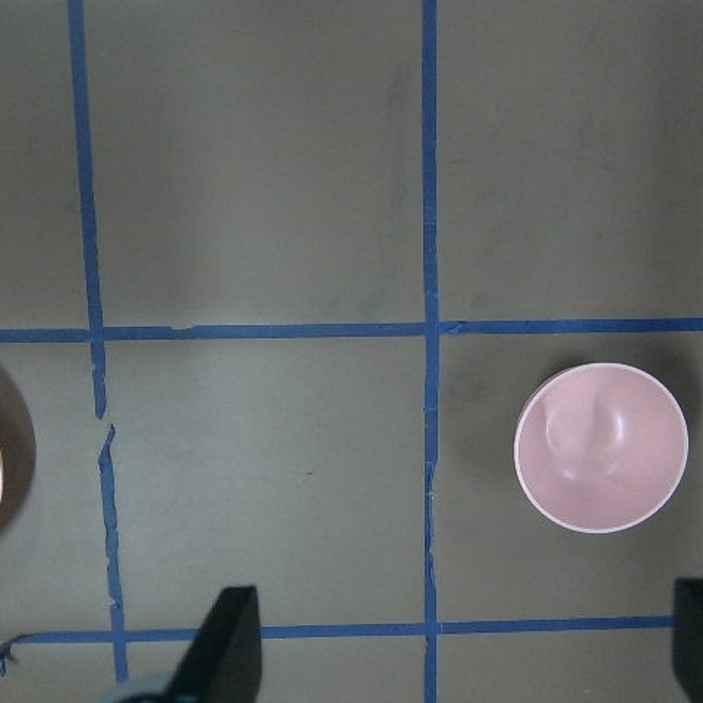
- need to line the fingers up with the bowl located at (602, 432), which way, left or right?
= right
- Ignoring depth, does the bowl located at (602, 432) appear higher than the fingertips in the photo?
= yes
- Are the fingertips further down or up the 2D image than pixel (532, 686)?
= up
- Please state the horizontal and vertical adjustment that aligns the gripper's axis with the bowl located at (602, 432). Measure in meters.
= 0.129 to the right, 0.038 down
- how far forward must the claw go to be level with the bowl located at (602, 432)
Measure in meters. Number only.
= 0.352
